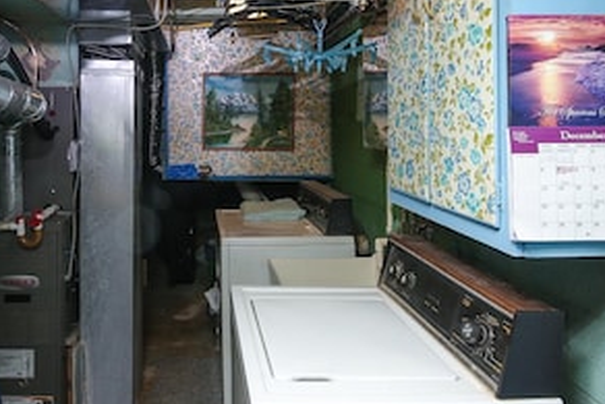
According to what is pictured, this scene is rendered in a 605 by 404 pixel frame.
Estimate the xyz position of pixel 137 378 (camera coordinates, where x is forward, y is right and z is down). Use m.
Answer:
(2.73, -0.97, 0.99)

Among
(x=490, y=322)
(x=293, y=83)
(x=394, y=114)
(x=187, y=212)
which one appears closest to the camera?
(x=490, y=322)

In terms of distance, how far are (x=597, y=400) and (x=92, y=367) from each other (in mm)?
2159

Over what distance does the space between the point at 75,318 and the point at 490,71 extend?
240cm

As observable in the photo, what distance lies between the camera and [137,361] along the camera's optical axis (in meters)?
2.73

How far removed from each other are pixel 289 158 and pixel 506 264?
2151mm

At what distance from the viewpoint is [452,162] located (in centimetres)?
130

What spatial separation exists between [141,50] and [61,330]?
1.63 metres

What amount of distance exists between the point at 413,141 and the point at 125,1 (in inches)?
53.1

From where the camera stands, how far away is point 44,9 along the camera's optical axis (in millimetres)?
1920

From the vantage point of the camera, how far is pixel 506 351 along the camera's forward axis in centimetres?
122

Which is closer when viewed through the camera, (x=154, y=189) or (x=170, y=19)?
(x=170, y=19)

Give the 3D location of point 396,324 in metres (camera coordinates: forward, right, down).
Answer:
(1.58, 0.24, 0.34)

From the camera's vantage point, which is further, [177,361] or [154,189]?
[154,189]

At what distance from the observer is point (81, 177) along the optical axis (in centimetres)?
240

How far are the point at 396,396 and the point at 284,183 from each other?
2.70 metres

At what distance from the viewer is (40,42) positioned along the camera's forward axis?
2.28 m

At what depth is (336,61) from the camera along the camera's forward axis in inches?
88.0

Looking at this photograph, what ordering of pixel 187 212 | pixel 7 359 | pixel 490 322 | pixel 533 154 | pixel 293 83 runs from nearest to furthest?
pixel 533 154 < pixel 490 322 < pixel 7 359 < pixel 293 83 < pixel 187 212

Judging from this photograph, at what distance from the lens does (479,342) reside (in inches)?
52.0

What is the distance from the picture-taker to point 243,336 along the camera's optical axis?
1.40m

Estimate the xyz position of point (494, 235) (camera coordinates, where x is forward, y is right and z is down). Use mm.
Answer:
(1160, 380, 56)

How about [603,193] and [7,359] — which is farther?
[7,359]
